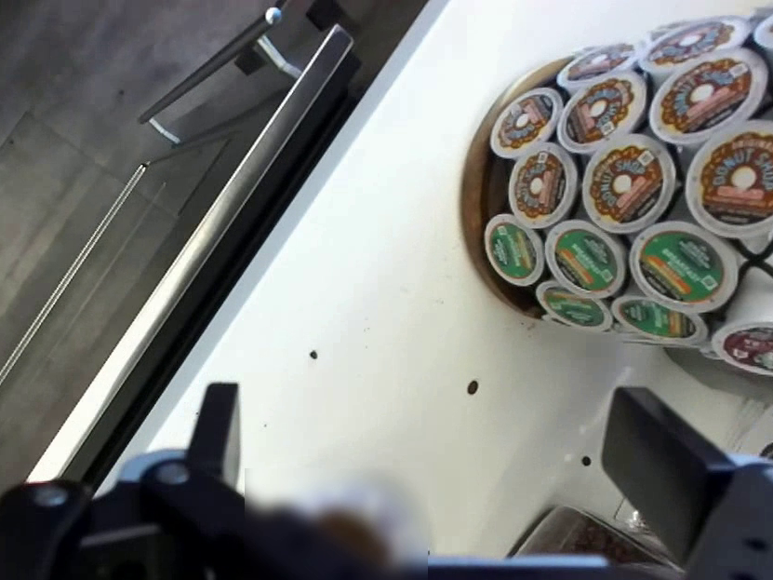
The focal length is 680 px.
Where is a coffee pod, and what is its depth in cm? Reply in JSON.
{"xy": [542, 184], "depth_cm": 40.6}
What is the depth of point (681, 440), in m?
0.130
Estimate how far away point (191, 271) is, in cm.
47.8
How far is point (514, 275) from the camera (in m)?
0.459
